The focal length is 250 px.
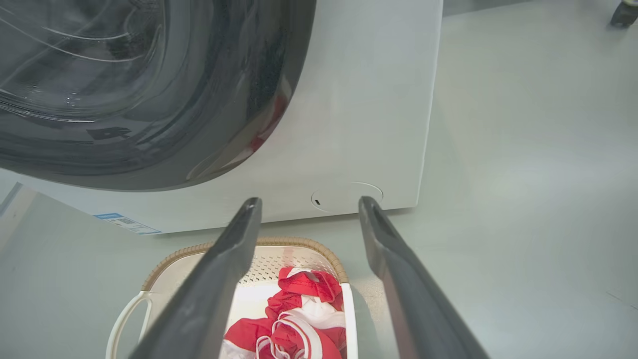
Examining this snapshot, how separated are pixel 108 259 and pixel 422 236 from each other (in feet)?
2.44

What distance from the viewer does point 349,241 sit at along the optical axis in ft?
1.49

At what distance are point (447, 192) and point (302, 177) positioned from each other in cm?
28.1

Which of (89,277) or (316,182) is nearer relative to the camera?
(316,182)

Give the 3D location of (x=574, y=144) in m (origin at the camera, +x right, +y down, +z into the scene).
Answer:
(0.461, -0.097, 0.423)

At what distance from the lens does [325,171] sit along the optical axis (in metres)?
0.33

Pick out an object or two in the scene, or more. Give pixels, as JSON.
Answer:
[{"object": "basket", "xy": [259, 264]}]

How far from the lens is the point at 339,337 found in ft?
0.96

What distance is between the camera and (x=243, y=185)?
1.162 ft

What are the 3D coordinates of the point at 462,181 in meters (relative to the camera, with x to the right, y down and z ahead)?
(0.266, -0.032, 0.453)

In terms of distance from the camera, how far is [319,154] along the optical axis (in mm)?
299

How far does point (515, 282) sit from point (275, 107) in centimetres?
39.8

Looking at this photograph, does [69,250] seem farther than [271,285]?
Yes

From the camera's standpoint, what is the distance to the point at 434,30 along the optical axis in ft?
0.60

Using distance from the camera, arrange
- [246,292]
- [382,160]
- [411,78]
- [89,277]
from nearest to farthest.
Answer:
[411,78], [382,160], [246,292], [89,277]

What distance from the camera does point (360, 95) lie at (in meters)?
0.23

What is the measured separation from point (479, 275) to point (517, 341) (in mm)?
91

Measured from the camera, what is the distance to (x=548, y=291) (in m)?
0.33
